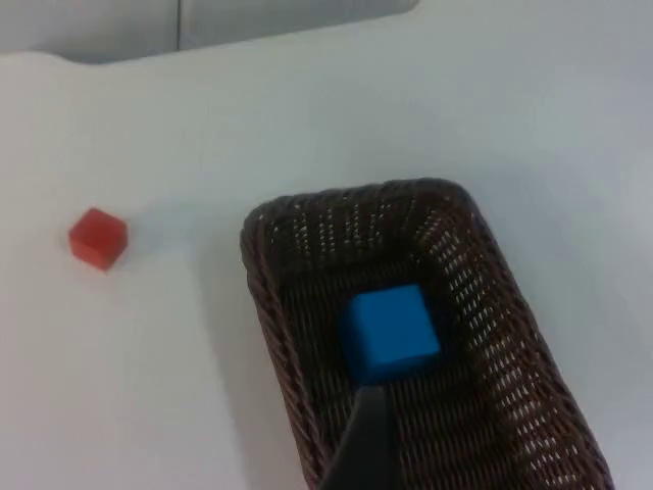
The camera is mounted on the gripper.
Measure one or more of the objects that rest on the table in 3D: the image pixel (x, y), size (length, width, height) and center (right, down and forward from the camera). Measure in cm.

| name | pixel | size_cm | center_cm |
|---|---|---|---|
| red cube | [98, 238] | [3.4, 3.2, 3.2] | [-16.3, 0.0, 45.6] |

